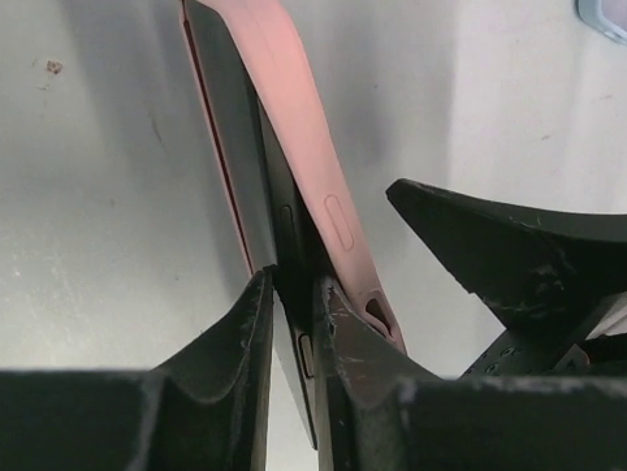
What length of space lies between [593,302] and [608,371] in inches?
0.92

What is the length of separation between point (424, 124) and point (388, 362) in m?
0.18

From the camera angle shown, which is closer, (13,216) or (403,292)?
(13,216)

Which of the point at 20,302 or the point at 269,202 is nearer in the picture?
the point at 269,202

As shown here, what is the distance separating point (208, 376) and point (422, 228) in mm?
159

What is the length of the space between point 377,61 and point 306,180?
0.369ft

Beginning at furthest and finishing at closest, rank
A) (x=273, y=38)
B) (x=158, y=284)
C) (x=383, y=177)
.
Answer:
(x=383, y=177) > (x=158, y=284) > (x=273, y=38)

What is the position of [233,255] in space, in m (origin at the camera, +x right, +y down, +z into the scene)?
(-0.033, 0.008, 0.203)

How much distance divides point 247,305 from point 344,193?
0.116ft

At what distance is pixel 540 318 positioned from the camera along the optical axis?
0.19m

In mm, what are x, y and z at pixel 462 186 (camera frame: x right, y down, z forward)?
(79, -26, 271)

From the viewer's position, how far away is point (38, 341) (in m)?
0.17

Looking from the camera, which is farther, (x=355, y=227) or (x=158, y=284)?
(x=158, y=284)

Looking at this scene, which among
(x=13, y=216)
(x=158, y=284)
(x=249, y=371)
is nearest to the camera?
(x=249, y=371)

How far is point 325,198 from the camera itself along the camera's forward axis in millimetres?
120

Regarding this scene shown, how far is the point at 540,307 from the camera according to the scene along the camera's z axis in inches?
7.26

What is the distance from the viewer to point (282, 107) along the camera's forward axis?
10.8 centimetres

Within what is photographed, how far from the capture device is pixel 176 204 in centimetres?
18.0

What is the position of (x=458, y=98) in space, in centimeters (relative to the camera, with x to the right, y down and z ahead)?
(7.0, -6.7, 24.4)

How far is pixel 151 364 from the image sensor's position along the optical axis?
20.2 cm

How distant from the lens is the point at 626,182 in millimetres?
381

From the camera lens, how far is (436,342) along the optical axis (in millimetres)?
318

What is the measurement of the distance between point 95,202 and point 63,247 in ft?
0.06
